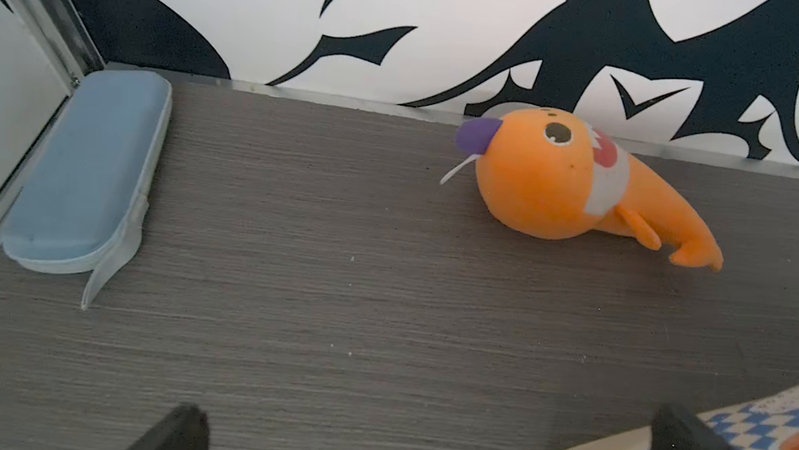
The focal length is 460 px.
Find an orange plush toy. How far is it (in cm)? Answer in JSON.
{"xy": [564, 184], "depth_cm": 34.4}
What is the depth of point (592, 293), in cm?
39.8
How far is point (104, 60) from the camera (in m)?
0.495
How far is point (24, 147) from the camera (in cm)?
44.6
